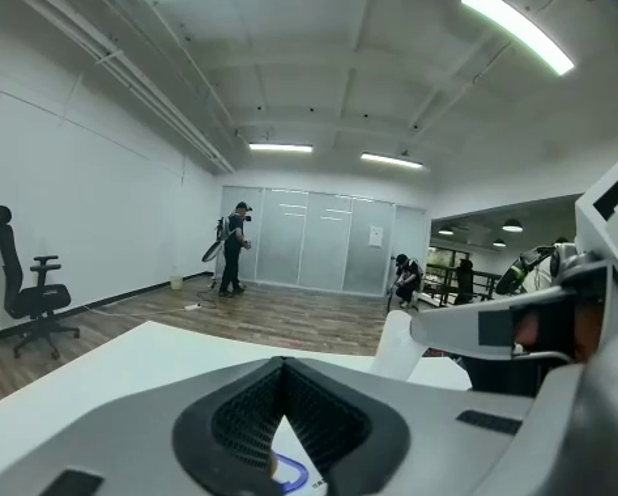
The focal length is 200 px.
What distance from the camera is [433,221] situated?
4.702 meters

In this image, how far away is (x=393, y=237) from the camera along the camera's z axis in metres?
4.674

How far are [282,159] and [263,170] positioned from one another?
557 mm

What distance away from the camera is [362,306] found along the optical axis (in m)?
3.615

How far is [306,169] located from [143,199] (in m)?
3.517

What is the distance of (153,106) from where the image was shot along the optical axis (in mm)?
1830

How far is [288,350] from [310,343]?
65.21 inches

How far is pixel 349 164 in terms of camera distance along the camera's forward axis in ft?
15.322

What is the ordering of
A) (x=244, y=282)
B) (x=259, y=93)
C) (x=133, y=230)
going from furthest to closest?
(x=244, y=282)
(x=259, y=93)
(x=133, y=230)

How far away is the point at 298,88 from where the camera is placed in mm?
2952

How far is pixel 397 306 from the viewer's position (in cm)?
380.4

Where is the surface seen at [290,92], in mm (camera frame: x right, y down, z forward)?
(-240, -2771, 3047)

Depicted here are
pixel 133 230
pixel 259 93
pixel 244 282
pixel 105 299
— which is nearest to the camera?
pixel 105 299

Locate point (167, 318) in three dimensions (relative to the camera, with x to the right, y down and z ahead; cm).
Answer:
(-157.1, 78.4, 178.3)

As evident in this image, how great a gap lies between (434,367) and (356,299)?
3.877 metres

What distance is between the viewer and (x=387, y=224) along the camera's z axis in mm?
4670

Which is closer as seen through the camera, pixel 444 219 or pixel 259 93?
pixel 259 93

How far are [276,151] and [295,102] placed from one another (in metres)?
1.456

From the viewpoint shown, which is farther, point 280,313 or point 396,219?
point 396,219

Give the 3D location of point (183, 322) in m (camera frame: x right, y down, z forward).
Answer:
(-1.356, 0.808, 1.788)

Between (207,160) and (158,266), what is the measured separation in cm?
265.8

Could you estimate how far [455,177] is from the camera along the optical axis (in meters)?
4.118

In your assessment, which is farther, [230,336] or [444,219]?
[444,219]
